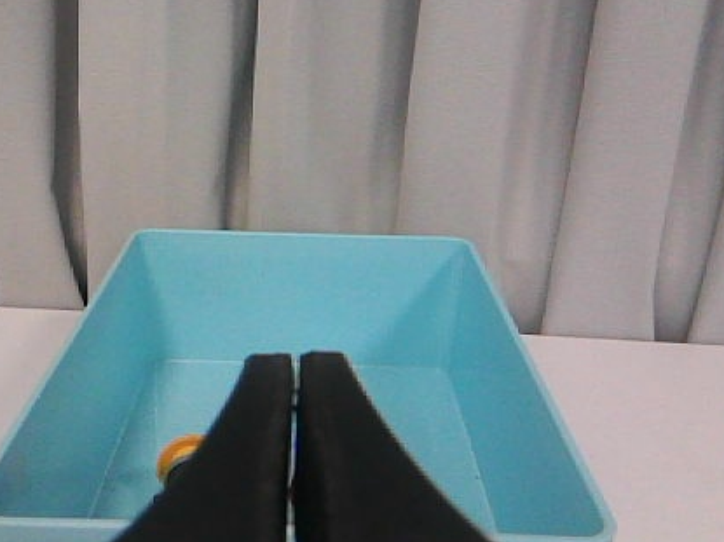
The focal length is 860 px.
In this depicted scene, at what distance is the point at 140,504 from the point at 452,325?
0.808ft

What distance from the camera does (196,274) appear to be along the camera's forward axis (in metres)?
0.594

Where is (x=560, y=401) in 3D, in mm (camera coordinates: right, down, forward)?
(134, 88, 608)

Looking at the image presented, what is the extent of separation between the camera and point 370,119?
0.629 m

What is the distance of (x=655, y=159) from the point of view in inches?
24.67

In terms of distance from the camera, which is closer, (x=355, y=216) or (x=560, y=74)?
(x=560, y=74)

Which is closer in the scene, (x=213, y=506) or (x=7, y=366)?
(x=213, y=506)

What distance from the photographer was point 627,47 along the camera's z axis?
58.8cm

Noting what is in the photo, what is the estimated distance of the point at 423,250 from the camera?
59.7 centimetres

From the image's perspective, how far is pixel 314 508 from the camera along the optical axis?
0.087 metres

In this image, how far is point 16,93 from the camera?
0.597 meters

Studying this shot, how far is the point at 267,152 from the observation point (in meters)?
0.619

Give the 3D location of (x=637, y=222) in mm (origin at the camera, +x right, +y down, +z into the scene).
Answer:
(202, -37, 653)

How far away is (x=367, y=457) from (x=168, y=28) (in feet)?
1.767

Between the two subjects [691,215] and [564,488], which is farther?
[691,215]

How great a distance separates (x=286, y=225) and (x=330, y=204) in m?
0.037

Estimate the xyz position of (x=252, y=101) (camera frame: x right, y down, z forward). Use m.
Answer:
(-0.081, -0.124, 0.621)

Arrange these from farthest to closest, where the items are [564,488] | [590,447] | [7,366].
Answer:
[7,366] > [590,447] > [564,488]

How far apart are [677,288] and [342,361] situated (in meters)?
0.640

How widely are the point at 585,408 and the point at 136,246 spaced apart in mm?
320

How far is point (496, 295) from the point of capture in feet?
1.714

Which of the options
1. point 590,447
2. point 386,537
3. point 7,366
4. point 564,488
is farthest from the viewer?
point 7,366

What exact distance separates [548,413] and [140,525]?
355 millimetres
